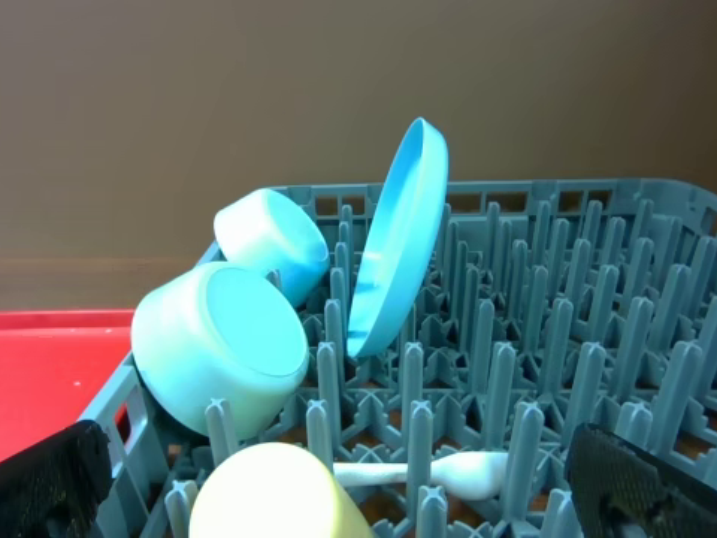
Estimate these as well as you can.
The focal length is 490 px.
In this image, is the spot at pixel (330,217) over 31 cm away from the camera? yes
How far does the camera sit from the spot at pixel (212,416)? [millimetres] about 253 mm
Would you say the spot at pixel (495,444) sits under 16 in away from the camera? yes
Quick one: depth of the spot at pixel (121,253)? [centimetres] about 65.3 cm
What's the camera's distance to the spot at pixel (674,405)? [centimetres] about 29.9 cm
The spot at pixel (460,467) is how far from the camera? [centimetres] about 27.2 cm
